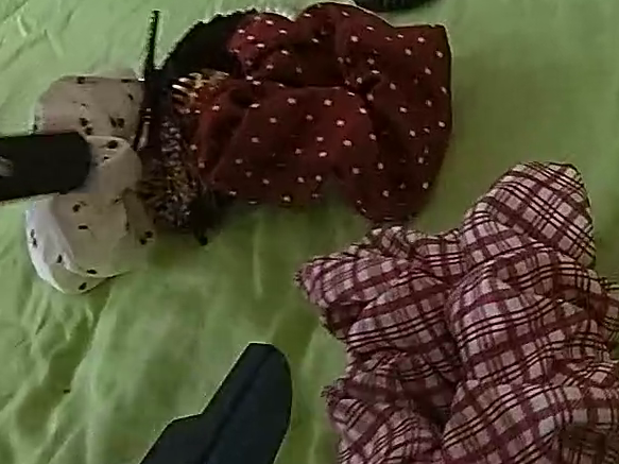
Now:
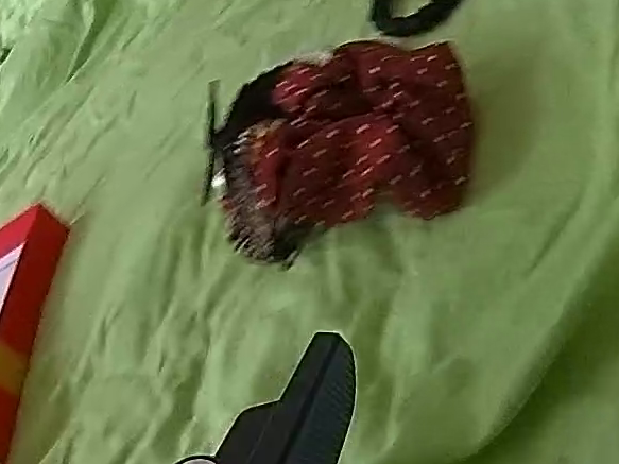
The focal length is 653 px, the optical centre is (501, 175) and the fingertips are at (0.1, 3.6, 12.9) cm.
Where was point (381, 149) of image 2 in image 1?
[345, 132]
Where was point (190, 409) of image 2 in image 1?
[67, 382]
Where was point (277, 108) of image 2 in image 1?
[230, 58]
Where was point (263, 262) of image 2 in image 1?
[177, 231]
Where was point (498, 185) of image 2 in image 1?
[471, 200]
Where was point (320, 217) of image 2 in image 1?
[254, 194]
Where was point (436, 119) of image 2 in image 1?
[413, 110]
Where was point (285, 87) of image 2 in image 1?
[243, 36]
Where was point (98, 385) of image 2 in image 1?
out of view
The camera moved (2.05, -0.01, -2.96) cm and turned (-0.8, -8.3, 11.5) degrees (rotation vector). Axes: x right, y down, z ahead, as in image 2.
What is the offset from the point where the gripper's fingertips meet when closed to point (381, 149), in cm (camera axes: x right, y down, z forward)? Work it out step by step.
Same point in image 1: (345, 132)
Lens distortion: small
With the camera's turn undone = (345, 132) rotated by (0.8, 8.3, -11.5) degrees = (435, 146)
Shift in x = 435 − 381 = 54 px
Pixels from centre = 435 − 501 = -66 px
Depth = (focal length × move right − pixels from centre × move ahead) / shift = (653 × 2.05 − (-66) × (-2.96)) / 54 = (1338.65 − 195.36) / 54 = 1143.29 / 54 = 21.2 cm
Right of the camera = (x − centre x) × depth / focal length = (381 − 501) × 21.2 / 653 = -3.9 cm
Down from the camera = (y − centre y) × depth / focal length = (149 − 175) × 21.2 / 653 = -0.8 cm
From the fingertips = (right, down, depth) − fingertips = (-3.9, -0.8, 21.2) − (0.1, 3.6, 12.9) = (-4.0, -4.4, 8.3) cm
Between the fingers? no
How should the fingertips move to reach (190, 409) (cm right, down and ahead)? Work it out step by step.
Same point in image 1: (67, 382)
Lens distortion: too large to triangulate
Depth ≈ 22.7 cm
Right of the camera ≈ -12.4 cm
Down from the camera ≈ 9.3 cm
From the fingertips = (right, down, depth) − fingertips = (-12.4, 9.3, 22.7) − (0.1, 3.6, 12.9) = (-12.5, 5.7, 9.8) cm
Between the fingers? no
